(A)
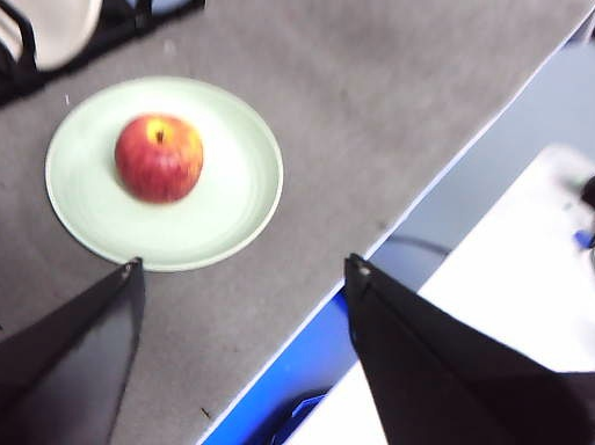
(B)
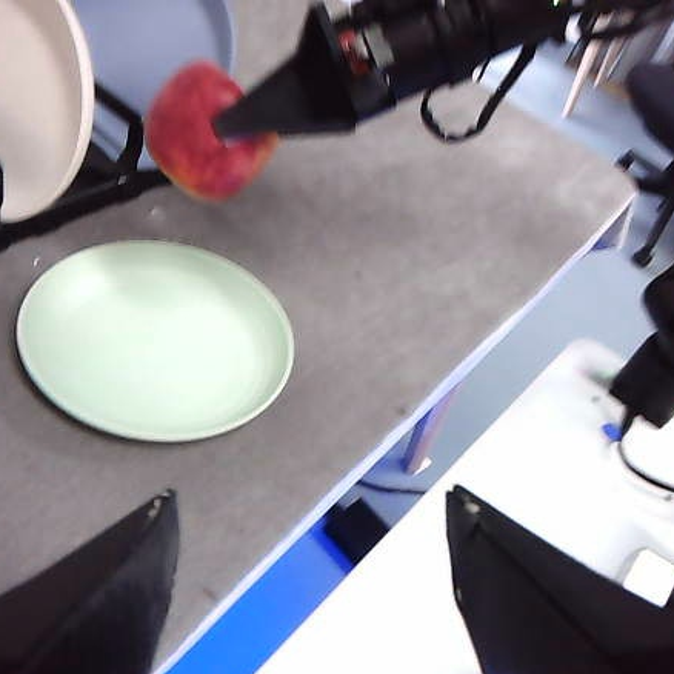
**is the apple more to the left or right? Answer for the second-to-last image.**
left

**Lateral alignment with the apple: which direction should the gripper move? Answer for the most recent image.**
left

